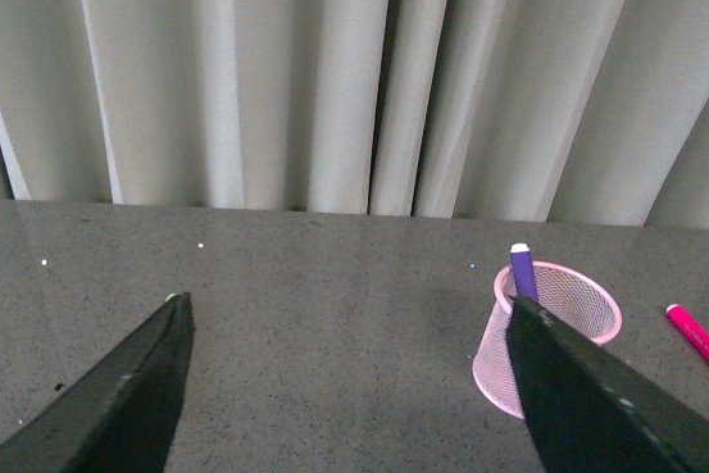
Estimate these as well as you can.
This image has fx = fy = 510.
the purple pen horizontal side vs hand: Right.
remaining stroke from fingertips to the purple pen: 9.8 inches.
